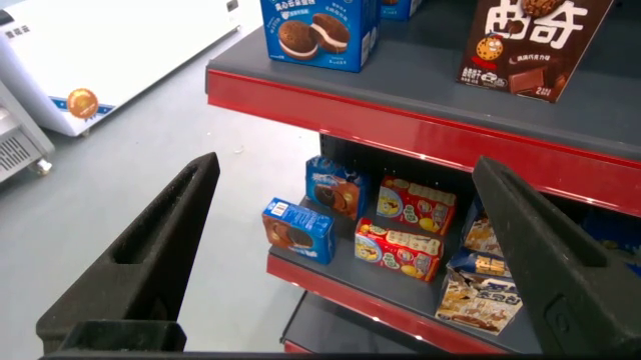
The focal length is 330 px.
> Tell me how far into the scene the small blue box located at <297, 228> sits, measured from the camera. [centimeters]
~58.7 cm.
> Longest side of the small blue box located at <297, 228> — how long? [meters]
~0.138 m.
